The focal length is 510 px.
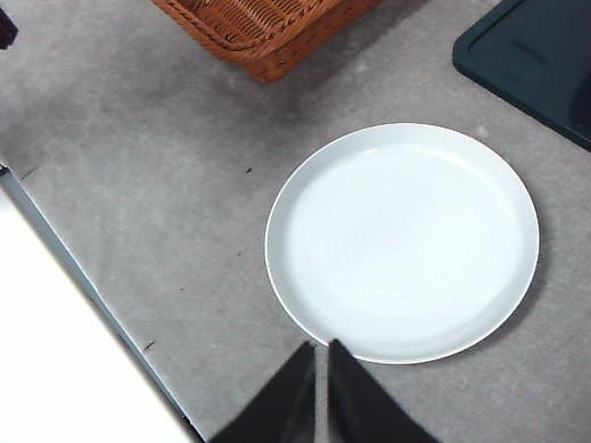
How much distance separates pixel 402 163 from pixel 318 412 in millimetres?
193

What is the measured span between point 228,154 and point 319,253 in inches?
5.18

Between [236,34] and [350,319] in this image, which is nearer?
[350,319]

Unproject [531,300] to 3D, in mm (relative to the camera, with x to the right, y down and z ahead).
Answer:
(152, 51, 325)

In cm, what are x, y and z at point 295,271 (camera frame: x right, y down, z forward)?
(0.0, 3.6, 36.7)

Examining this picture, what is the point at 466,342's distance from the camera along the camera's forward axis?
31.0 cm

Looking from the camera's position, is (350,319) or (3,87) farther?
(3,87)

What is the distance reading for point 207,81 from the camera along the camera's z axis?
0.49 meters

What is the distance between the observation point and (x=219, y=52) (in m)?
0.42

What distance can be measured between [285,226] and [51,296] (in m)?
0.20

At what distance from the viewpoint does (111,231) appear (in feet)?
1.42

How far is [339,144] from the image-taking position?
39.9 cm

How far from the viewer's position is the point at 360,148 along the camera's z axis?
0.40 meters

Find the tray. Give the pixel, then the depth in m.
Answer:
(536, 59), 0.412 m

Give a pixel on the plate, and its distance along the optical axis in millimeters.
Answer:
[401, 241], 363 millimeters

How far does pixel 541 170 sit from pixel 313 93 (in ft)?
0.65

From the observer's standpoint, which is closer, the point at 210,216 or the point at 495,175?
the point at 495,175

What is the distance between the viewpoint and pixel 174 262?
0.40 metres

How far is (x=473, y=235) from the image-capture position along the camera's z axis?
35.2cm
